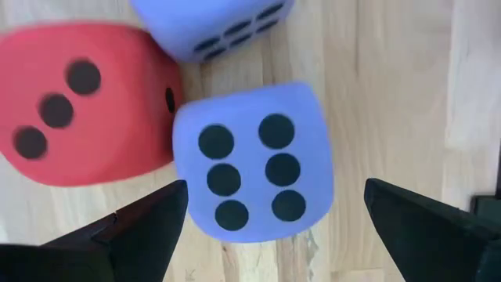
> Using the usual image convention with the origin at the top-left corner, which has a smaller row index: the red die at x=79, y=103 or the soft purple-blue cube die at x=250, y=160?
the red die
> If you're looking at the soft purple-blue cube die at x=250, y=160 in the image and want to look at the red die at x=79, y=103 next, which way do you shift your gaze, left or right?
left
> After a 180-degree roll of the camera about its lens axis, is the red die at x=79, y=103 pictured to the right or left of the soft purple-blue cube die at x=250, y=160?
right
